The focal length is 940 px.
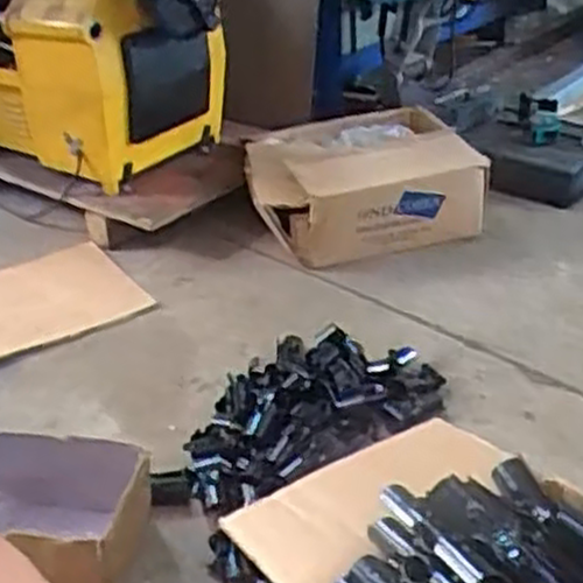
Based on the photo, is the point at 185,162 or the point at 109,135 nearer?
the point at 109,135

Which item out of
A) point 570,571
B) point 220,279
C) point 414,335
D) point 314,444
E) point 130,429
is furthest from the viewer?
point 220,279

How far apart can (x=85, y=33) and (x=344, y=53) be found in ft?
2.621

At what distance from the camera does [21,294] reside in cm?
150.1

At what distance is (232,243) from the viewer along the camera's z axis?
5.244 ft

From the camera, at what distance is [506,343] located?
4.361 ft

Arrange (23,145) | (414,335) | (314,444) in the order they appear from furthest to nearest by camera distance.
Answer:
(23,145)
(414,335)
(314,444)

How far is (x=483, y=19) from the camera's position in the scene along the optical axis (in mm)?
2494

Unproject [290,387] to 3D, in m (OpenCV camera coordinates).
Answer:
(-0.001, 0.118, 1.158)

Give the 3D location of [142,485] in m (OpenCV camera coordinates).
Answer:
(-0.156, 0.203, 0.984)

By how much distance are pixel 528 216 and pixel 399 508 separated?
95.1 cm

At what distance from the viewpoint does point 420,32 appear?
6.311ft

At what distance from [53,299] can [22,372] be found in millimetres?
187

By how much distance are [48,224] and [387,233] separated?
2.093 feet

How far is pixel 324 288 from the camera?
1.455 metres

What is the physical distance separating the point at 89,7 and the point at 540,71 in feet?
4.495

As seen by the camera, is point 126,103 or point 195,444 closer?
point 195,444

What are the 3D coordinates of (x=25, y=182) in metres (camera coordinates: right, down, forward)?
(-0.503, -0.206, 1.747)

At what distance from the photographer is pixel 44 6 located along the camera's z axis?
5.048ft

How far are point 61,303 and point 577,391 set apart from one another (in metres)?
0.782

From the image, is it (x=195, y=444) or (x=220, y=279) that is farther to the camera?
(x=220, y=279)

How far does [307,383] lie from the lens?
1.180 metres

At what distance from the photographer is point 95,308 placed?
1.459 metres
